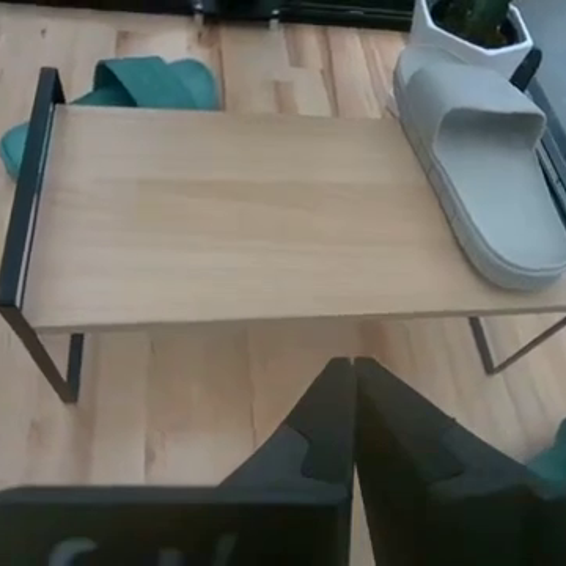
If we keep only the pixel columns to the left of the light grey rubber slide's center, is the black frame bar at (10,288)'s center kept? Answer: Yes.
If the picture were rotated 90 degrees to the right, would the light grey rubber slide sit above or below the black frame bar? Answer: Below.
